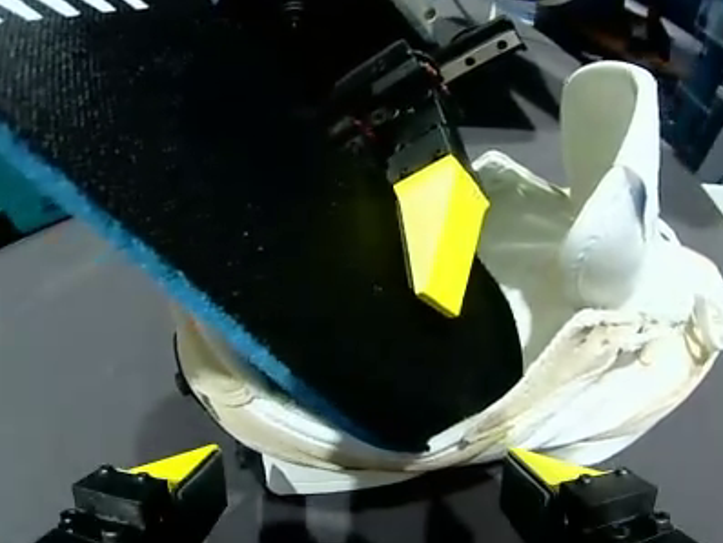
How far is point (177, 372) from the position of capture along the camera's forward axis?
193 mm

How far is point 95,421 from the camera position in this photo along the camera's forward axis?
0.18 meters

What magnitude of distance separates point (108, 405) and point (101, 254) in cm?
13.3

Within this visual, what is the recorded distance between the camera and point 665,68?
2532 millimetres

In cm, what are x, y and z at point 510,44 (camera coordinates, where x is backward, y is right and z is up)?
(-12.5, 5.6, 9.1)

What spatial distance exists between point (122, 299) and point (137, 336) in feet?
0.12

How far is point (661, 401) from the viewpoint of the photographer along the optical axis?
13.2cm

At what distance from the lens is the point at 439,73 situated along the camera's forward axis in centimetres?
13.6

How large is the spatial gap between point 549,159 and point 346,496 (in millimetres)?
305

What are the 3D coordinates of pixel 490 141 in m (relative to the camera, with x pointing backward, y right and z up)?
(-0.317, 0.113, 0.118)

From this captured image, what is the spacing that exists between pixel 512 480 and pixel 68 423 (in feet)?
0.83

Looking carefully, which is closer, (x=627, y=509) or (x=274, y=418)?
(x=627, y=509)

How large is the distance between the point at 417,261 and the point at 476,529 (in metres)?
0.14

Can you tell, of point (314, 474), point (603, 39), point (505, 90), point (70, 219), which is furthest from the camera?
point (603, 39)

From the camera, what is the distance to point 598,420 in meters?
0.12

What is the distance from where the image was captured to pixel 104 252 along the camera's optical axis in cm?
26.3

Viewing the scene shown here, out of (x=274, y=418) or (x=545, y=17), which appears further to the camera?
(x=545, y=17)

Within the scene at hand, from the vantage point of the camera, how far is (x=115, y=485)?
59 millimetres

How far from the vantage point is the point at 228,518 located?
0.501 feet

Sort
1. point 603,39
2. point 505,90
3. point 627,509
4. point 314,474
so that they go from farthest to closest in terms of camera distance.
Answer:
point 603,39 > point 505,90 > point 314,474 > point 627,509

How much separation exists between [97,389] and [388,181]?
0.22 m

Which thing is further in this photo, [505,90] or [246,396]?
[505,90]

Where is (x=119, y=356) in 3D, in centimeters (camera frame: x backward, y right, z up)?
(-20.8, -15.6, -4.9)
